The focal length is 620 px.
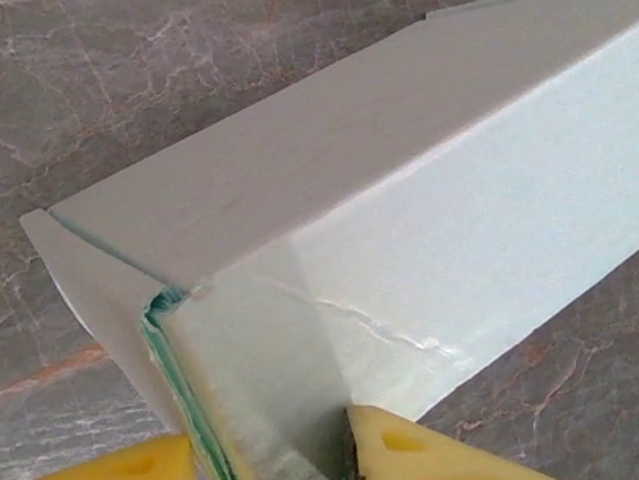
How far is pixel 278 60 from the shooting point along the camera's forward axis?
191mm

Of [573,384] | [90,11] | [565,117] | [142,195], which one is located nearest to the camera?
[565,117]

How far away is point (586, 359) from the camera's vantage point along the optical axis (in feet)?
1.00

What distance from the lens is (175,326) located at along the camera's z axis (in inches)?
3.02

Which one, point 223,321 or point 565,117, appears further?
point 565,117

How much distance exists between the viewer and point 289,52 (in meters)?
0.19

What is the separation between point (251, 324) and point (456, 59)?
0.287ft

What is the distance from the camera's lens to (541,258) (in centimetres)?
11.5

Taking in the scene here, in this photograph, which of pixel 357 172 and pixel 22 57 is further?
pixel 22 57

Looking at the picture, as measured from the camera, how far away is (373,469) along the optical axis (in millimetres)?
74

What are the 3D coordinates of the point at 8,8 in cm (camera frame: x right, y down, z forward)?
(-7.8, -5.8, 14.7)

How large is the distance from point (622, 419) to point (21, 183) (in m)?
0.31

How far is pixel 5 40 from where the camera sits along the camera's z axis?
147 millimetres

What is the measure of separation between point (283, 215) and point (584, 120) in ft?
0.19

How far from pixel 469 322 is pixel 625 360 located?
0.25m

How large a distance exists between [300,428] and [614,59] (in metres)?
0.08

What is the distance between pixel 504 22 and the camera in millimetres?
158

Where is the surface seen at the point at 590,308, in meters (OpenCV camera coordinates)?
(0.124, 0.031, 0.300)

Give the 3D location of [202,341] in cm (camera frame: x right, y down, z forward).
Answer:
(-1.5, 1.3, 7.9)

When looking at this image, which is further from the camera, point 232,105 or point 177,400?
point 232,105

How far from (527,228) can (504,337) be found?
20 millimetres

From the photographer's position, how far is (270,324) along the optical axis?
85 millimetres

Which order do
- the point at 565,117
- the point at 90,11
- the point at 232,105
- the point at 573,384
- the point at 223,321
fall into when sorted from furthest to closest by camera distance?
the point at 573,384 > the point at 232,105 > the point at 90,11 > the point at 565,117 > the point at 223,321
